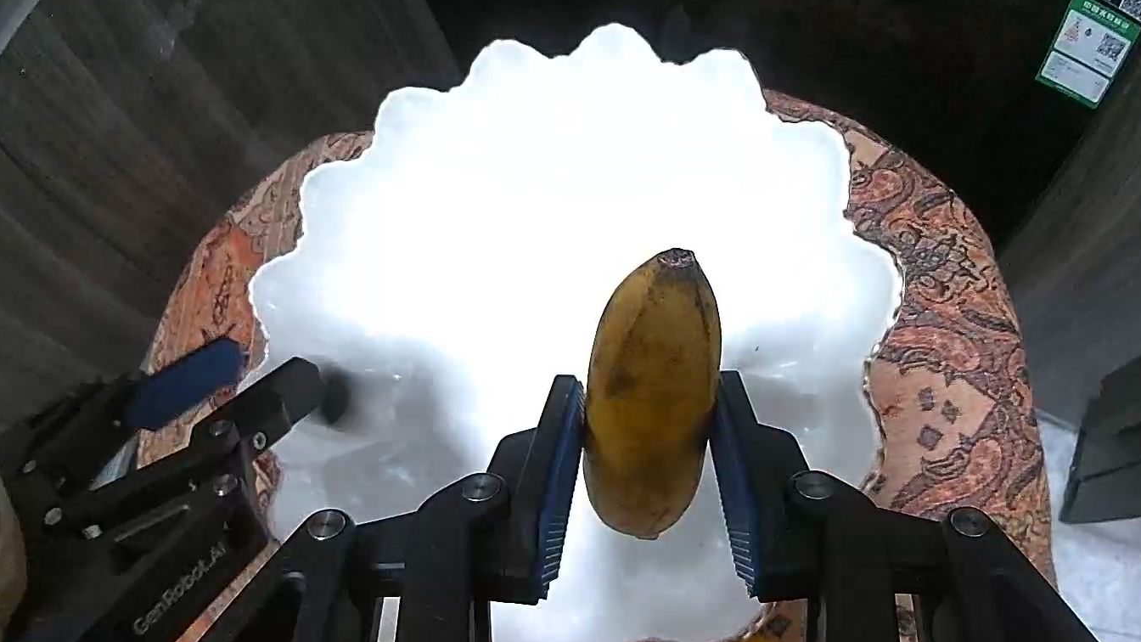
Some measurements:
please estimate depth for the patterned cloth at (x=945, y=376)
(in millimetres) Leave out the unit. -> 208
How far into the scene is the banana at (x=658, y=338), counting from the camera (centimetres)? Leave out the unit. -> 9.7
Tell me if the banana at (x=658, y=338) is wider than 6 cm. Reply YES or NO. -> NO
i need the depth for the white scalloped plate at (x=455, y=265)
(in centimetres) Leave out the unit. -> 26.6
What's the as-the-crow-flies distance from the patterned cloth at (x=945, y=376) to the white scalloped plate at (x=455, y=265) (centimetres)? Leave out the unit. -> 25.1
